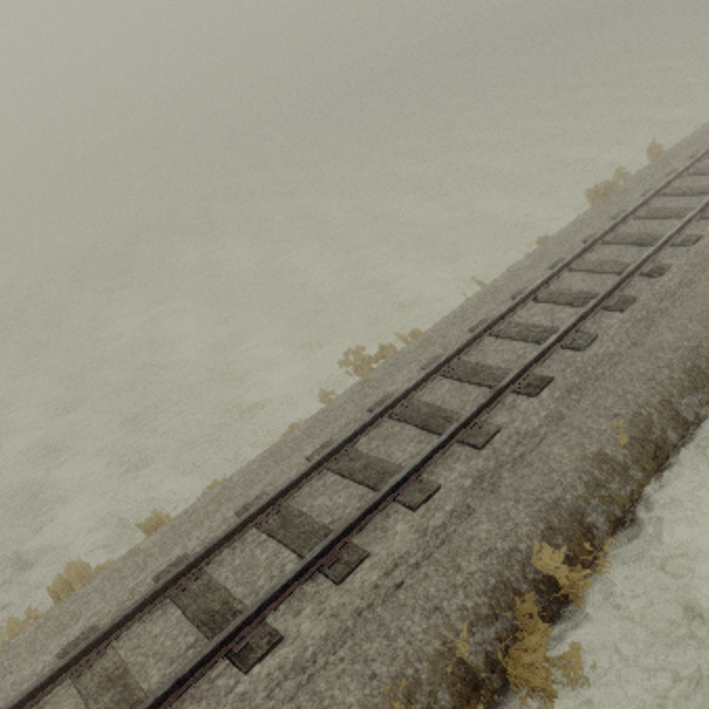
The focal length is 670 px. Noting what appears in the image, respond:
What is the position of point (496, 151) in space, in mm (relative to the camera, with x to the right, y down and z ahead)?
(6845, -9868, 31252)

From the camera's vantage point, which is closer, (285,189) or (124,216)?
(285,189)

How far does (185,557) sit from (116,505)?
441 centimetres

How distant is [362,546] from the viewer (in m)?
9.01

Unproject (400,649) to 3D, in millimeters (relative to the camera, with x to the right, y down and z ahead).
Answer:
(495, 3123, 7708)

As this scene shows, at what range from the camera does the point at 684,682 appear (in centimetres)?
744

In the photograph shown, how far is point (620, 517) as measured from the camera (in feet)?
29.5

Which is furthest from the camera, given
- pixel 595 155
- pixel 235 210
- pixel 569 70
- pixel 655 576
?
pixel 569 70

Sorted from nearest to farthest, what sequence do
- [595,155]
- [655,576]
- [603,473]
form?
[655,576], [603,473], [595,155]

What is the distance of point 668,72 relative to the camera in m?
34.9

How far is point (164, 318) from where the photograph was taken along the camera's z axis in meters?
23.4

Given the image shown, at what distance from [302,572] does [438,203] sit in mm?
20200

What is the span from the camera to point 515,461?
9.68 metres

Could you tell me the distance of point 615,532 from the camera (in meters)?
8.88

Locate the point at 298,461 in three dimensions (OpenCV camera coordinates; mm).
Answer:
(-922, 1662, 11189)

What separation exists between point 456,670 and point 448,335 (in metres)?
7.12

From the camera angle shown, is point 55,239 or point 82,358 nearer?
point 82,358

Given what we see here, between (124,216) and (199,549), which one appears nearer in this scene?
(199,549)

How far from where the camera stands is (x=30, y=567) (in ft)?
41.3
